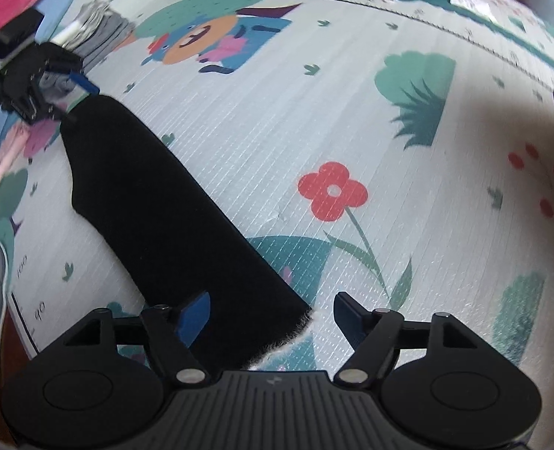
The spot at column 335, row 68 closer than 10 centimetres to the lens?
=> No.
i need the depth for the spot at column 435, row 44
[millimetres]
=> 307 millimetres.
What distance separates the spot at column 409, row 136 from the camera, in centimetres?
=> 24.8 centimetres.
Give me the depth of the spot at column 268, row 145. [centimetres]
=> 26.9 centimetres.
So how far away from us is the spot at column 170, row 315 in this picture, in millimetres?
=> 94 millimetres.
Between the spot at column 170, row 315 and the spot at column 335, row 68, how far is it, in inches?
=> 13.0 inches.
